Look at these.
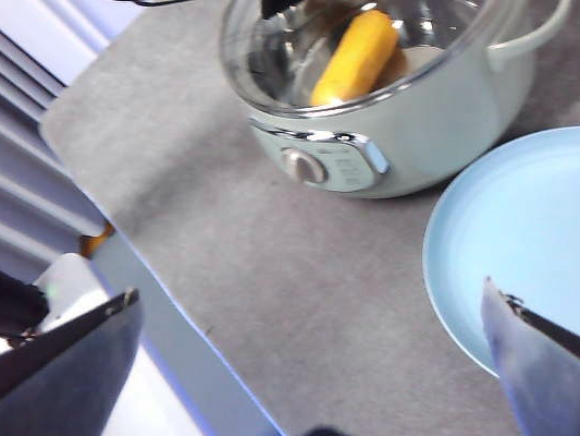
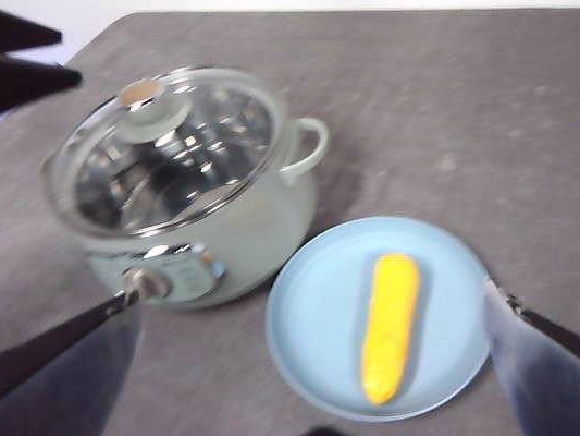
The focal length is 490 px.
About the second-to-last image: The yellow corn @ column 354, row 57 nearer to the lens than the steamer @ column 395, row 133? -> No.
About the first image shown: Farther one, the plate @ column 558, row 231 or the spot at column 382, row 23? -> The spot at column 382, row 23.
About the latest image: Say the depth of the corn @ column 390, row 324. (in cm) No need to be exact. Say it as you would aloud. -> Forty centimetres.
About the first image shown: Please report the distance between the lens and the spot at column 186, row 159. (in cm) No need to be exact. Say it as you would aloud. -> Fifty-nine centimetres.
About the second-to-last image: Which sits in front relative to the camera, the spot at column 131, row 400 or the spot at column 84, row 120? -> The spot at column 131, row 400.
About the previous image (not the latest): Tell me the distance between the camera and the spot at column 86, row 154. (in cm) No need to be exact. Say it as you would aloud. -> Sixty-nine centimetres.
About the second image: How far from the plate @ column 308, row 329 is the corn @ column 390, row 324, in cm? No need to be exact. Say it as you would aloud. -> Nine centimetres.
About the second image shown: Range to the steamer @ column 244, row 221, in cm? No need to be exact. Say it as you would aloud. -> Forty-two centimetres.
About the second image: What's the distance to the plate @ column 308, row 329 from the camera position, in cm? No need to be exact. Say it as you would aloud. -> Forty-six centimetres.
